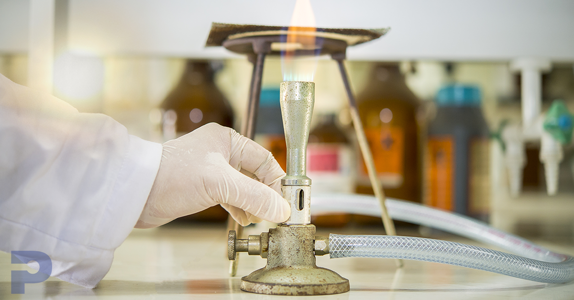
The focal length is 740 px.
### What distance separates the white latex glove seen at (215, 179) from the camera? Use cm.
That's 58.8 centimetres.

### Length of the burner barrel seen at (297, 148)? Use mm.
Somewhere around 116 millimetres.

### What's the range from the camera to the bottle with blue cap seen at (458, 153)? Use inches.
The bottle with blue cap seen at (458, 153) sits about 38.9 inches away.

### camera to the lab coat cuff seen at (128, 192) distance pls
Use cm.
The depth is 58.7 centimetres.

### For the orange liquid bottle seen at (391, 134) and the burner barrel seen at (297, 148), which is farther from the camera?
The orange liquid bottle is farther.

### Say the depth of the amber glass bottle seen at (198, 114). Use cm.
Around 104.1 centimetres.

